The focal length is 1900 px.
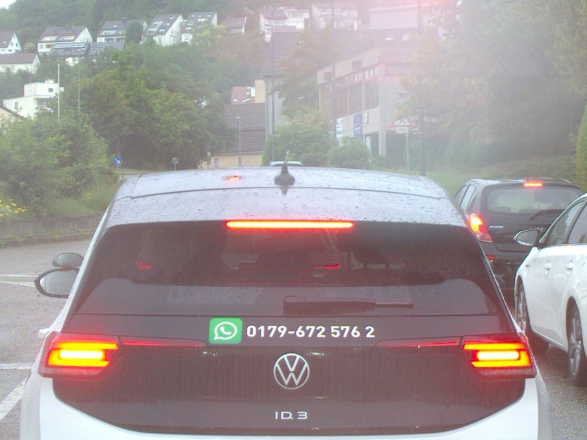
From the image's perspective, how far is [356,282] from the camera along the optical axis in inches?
227

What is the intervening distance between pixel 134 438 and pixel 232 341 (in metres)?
0.41

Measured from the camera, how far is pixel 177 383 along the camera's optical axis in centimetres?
579

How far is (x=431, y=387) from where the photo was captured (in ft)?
19.3

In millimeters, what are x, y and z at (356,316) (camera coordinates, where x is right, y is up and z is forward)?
(189, -291, 5766)

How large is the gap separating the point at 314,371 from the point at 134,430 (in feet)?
1.89

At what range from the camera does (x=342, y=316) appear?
5754 mm

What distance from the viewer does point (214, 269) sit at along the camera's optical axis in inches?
229

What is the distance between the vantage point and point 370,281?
577cm

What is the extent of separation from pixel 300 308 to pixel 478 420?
2.14 ft

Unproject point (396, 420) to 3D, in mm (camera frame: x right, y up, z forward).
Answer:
(308, -598, 5717)

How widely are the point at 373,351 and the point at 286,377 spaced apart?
11.2 inches

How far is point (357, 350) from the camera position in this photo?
577cm

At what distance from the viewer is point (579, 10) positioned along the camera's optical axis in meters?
45.7

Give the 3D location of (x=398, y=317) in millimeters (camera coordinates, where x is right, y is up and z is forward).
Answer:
(321, -294, 5791)

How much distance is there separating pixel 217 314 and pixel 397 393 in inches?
23.5

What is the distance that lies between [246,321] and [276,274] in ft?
0.56

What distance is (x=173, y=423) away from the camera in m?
5.72
